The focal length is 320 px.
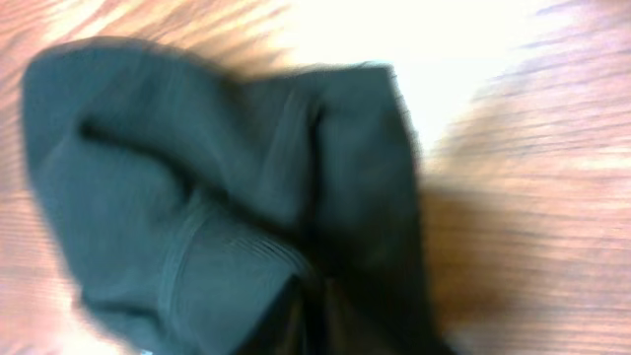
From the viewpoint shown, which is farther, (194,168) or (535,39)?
(194,168)

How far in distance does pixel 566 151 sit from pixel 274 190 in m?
0.130

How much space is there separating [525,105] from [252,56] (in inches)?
5.23

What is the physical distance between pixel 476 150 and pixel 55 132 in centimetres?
23.8

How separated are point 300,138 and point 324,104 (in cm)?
2.1

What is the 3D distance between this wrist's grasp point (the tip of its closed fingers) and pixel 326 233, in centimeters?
6.9

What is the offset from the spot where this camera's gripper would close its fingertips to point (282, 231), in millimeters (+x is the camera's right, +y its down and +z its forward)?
(-15, -8, 63)

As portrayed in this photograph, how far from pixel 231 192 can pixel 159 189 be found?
4.0cm

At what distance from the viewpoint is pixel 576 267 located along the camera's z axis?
0.142 meters

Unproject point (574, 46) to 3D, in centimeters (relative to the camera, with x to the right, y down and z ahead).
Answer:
(10.3, -5.1, 12.5)

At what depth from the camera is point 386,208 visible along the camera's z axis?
159mm

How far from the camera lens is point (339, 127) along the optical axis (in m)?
0.158

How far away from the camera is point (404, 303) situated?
16.3 centimetres

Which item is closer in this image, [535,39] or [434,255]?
[535,39]

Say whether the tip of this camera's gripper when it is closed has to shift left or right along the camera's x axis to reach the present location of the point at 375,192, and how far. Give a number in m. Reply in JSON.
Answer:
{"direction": "right", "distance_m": 0.031}

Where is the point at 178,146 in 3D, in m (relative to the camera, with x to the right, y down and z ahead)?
(-0.073, -0.016, 0.174)

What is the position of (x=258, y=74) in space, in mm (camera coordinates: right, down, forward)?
(-29, -55, 174)

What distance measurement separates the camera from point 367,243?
161 mm

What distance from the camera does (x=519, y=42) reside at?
13.1 centimetres

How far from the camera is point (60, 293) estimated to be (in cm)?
28.8

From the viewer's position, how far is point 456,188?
152mm

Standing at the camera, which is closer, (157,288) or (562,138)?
(562,138)

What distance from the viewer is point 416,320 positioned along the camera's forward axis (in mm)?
165

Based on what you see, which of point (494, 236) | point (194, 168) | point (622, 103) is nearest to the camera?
point (622, 103)

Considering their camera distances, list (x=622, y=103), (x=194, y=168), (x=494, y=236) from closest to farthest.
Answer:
(x=622, y=103)
(x=494, y=236)
(x=194, y=168)

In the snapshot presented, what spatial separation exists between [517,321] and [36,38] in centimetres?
34.9

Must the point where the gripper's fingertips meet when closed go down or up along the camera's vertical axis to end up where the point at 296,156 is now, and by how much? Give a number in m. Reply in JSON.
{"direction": "up", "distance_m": 0.045}
